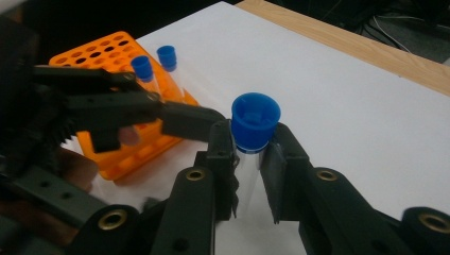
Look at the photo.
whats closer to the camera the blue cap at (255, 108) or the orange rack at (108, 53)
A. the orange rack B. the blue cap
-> B
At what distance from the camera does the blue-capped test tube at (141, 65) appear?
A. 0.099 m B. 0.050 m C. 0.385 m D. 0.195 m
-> D
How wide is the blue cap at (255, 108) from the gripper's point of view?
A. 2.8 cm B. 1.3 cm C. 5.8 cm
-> B
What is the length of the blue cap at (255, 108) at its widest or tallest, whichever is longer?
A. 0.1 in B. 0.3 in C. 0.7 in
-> C
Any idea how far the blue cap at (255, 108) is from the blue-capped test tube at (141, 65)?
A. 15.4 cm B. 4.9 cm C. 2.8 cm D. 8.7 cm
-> A
